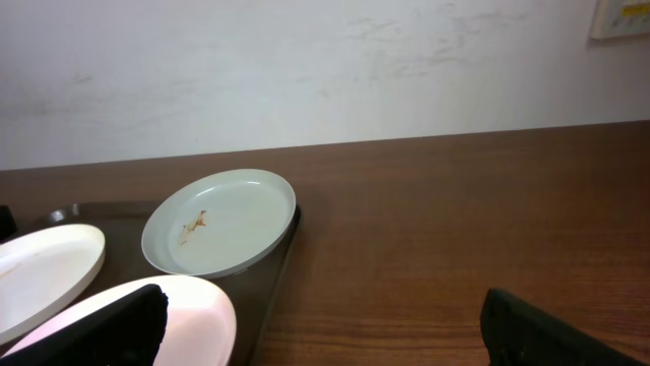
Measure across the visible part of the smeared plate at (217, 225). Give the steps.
True size: about 18.5 cm
Edges: (144, 250), (295, 199)
Size in pixels = sqrt((295 - 144)^2 + (250 - 199)^2) = 159 px
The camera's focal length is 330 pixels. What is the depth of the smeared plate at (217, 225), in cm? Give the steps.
Depth = focal length * true size / size in pixels = 330 * 18.5 / 159 = 38.4 cm
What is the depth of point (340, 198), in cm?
45.7
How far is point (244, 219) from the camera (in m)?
0.424
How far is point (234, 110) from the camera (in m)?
0.619
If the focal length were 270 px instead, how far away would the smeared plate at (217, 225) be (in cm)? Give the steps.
Depth = focal length * true size / size in pixels = 270 * 18.5 / 159 = 31.4 cm
